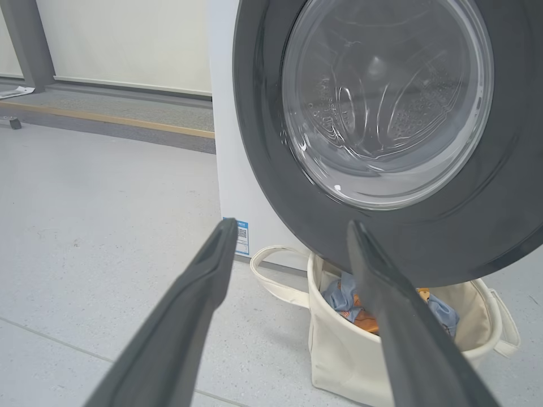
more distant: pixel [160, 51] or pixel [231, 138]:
pixel [160, 51]
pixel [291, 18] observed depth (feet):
1.5
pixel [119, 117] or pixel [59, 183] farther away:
pixel [119, 117]
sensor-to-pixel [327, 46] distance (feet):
1.6
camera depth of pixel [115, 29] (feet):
5.8
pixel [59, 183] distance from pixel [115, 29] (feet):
3.7
